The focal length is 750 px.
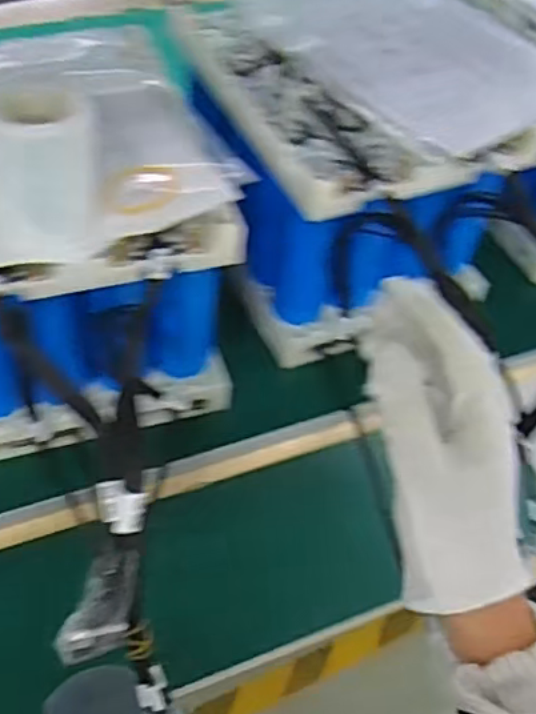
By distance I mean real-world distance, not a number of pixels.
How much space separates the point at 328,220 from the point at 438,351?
0.14 meters

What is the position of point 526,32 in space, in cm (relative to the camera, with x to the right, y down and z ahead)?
(18.9, -23.9, 56.5)

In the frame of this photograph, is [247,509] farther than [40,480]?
Yes

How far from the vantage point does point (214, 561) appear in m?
0.76

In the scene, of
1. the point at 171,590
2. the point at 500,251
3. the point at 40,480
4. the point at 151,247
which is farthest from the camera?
the point at 171,590

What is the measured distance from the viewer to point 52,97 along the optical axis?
36.6cm

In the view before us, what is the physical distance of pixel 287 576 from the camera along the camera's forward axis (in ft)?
2.56

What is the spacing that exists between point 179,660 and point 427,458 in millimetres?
530

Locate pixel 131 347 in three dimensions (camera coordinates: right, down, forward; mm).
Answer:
(-89, -6, 486)

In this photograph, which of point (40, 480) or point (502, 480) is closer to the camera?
point (502, 480)

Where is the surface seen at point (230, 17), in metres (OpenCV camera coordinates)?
(-0.029, -0.255, 0.570)

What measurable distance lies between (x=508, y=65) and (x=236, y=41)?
0.633ft

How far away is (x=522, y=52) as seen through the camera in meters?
0.55

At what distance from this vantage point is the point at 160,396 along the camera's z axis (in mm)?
490

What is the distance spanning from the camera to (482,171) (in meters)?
0.48

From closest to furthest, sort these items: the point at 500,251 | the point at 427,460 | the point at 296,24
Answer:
the point at 427,460 → the point at 296,24 → the point at 500,251

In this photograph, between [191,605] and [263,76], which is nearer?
[263,76]

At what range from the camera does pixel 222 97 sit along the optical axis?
0.50 meters

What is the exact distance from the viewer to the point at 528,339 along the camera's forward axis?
642 mm

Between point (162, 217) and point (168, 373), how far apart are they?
0.425 feet

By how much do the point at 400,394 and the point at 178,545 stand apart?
1.535ft

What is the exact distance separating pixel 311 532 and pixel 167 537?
150mm

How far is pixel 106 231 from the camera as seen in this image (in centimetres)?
40.1
